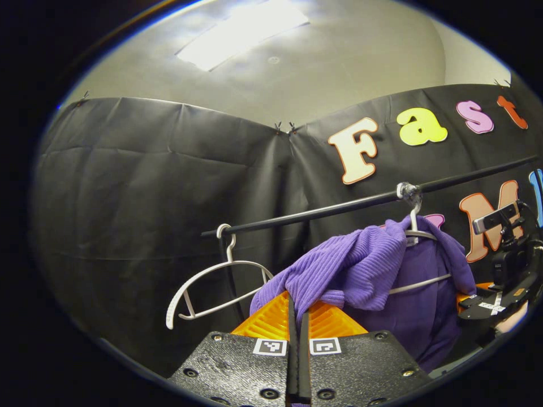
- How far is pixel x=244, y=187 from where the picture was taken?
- The depth is 74.0 centimeters.
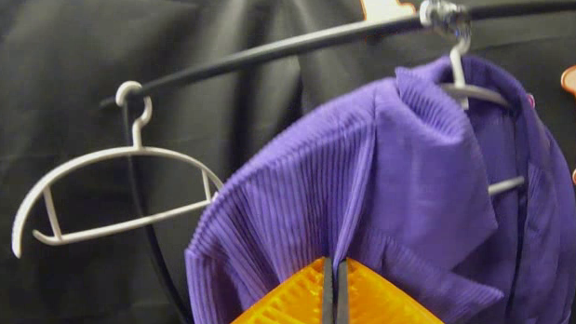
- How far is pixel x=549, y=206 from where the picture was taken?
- The depth is 18.3 centimeters.
